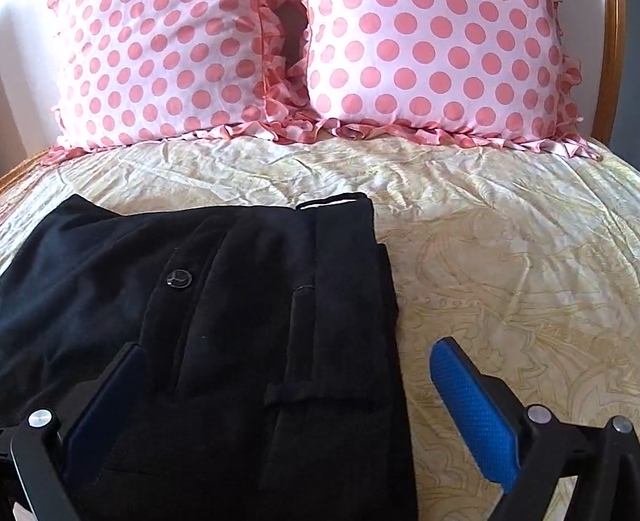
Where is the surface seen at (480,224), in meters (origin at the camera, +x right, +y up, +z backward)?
(0.136, 0.029, -0.268)

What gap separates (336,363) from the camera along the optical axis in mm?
149

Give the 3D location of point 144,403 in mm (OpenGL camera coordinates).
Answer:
(-80, -68, -137)

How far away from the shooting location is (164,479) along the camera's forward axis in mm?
113

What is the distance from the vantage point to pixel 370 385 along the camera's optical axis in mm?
139

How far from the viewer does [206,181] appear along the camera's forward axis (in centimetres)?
35.5

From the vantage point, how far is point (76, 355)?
0.151 meters

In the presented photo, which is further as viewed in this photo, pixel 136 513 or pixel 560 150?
pixel 560 150

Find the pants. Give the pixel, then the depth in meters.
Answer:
[235,340], 0.160 meters

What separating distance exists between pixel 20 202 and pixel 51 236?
0.280 m

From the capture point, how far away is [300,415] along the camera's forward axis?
0.134m

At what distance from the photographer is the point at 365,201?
0.223 m

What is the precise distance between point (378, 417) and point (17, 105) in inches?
39.60

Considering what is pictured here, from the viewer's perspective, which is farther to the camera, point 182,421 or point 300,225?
point 300,225

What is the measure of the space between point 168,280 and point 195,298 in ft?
0.070

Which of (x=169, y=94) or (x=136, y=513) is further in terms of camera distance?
(x=169, y=94)

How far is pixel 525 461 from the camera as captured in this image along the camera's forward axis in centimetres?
5.4

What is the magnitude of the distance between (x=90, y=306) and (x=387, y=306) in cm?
17.0
